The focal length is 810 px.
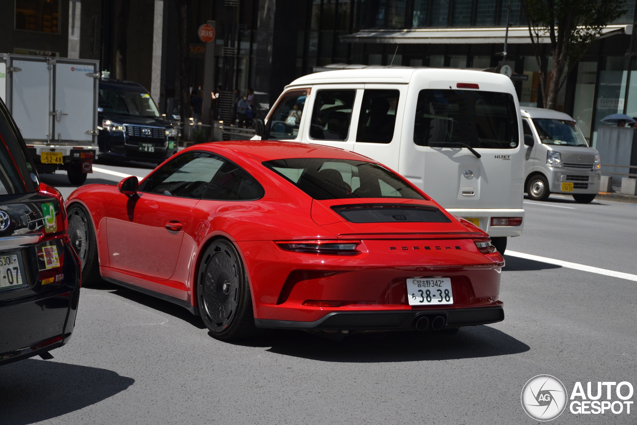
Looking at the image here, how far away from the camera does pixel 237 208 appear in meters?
5.63

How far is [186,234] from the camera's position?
233 inches

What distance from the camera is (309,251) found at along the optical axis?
5.10m

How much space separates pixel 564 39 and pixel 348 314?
76.5ft

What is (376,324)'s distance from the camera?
16.6 feet

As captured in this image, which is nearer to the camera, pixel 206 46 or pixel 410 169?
pixel 410 169

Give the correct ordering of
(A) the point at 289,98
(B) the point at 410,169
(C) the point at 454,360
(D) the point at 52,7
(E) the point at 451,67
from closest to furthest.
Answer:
(C) the point at 454,360, (B) the point at 410,169, (A) the point at 289,98, (E) the point at 451,67, (D) the point at 52,7

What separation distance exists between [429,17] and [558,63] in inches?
433

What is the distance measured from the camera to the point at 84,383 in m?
4.60

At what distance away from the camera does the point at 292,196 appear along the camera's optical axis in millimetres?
5527

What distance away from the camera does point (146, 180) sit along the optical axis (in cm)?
676

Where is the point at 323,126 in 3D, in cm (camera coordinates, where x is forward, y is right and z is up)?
(987, 6, 104)

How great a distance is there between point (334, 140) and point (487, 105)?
1.82 m

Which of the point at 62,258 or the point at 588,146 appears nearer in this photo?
the point at 62,258

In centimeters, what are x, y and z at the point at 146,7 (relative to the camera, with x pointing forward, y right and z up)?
(5375, -1137, 1354)

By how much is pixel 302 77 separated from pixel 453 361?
594 centimetres

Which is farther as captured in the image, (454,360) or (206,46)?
(206,46)

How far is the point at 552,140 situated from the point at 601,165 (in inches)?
152

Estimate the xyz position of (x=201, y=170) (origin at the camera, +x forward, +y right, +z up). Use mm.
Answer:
(6289, -902, 323)

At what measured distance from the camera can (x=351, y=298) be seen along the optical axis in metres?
5.06

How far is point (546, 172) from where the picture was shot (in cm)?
2025

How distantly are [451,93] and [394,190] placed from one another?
317cm

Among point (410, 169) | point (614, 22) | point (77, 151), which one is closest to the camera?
point (410, 169)
